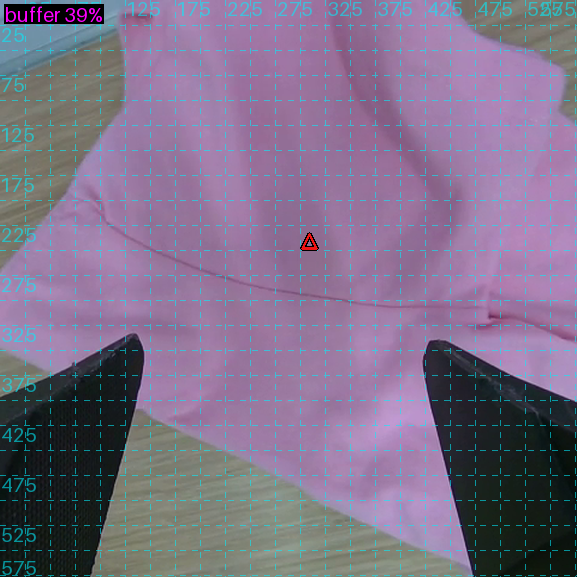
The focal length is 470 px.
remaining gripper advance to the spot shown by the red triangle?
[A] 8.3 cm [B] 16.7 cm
[A] 8.3 cm
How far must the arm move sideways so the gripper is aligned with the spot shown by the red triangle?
right 1.0 cm
